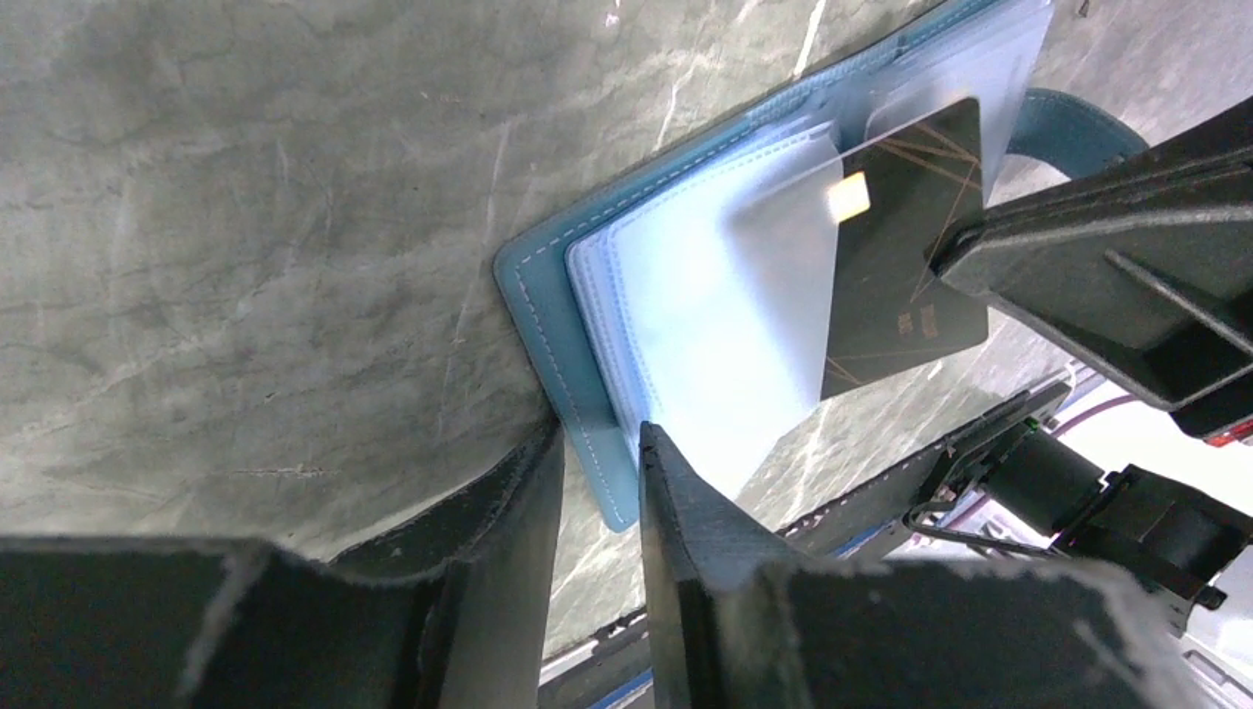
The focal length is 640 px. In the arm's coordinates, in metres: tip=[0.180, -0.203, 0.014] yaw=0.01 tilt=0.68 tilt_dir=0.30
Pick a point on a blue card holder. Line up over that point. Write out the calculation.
Blue card holder: at (1067, 133)
Spot straight below the gripper: (594, 429)
Error right in the image ≈ 0.148 m
Error up in the image ≈ 0.045 m
Image right, in the arm's axes = (cos(yaw), sin(yaw)) = (cos(0.01), sin(0.01)) = (1.000, 0.010)
Image up, in the arm's axes = (-sin(yaw), cos(yaw)) = (-0.010, 1.000)
Move = error right × image right + error up × image up = 0.148 × (1.000, 0.010) + 0.045 × (-0.010, 1.000) = (0.148, 0.046) m
Goal = tip + move = (0.180, -0.203) + (0.148, 0.046) = (0.328, -0.157) m
Distance to move = √(0.148² + 0.046²) = 0.155 m
Lined up to begin with (within 0.02 m)? 0.155 ≥ 0.02, so no
